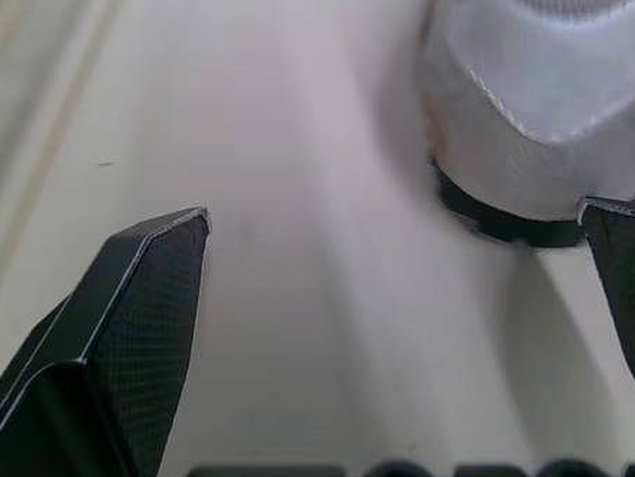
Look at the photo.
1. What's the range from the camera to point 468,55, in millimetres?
Approx. 102 millimetres.
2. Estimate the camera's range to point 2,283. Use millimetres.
Approx. 139 millimetres.
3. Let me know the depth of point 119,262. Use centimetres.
Approx. 7.4 centimetres.
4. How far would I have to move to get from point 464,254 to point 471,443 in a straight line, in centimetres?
Approx. 4.0 centimetres.
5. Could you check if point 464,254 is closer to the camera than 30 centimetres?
Yes.
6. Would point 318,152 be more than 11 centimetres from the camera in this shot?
Yes.
